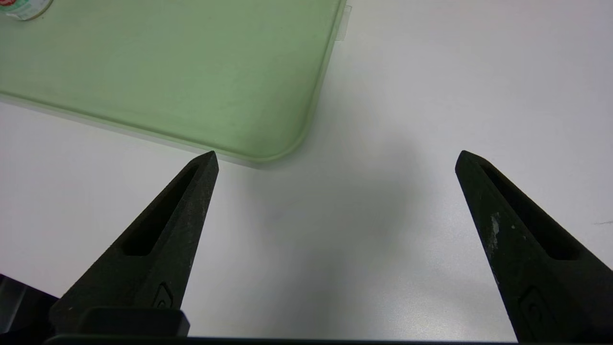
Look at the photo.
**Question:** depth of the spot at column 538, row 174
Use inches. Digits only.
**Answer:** 7.7

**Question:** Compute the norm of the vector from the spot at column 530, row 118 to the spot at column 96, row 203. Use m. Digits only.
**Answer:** 0.330

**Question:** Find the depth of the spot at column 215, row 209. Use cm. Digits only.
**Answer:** 23.3

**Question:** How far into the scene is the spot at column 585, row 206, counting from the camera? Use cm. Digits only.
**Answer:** 18.8

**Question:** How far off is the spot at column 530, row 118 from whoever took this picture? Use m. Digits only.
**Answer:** 0.203

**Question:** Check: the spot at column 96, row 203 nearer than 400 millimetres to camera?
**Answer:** Yes.

